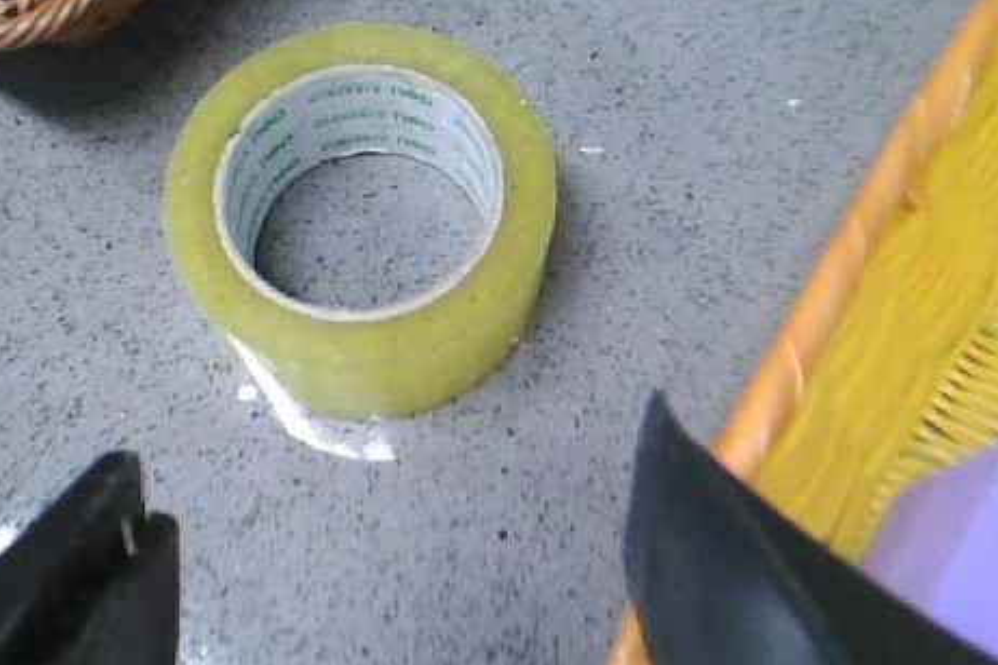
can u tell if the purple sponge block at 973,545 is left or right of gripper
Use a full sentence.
In this image, the purple sponge block at 973,545 sits on the gripper's right.

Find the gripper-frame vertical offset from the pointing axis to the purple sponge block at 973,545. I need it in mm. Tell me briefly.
Move 68 mm down.

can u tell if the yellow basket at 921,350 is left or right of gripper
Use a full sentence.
In this image, the yellow basket at 921,350 sits on the gripper's right.

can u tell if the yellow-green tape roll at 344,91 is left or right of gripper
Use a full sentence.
In this image, the yellow-green tape roll at 344,91 sits on the gripper's left.

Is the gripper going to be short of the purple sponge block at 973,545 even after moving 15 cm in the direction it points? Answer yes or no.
No

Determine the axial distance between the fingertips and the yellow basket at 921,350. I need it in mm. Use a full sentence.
To be level with the yellow basket at 921,350, the gripper must still advance 164 mm.

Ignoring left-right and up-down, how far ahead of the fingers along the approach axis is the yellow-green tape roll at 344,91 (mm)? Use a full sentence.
Ignoring sideways offset, the yellow-green tape roll at 344,91 is ahead of the fingertips along the gripper's pointing direction by 221 mm.

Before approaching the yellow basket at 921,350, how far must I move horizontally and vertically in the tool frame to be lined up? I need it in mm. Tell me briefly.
The gripper should go 145 mm right and 62 mm down.

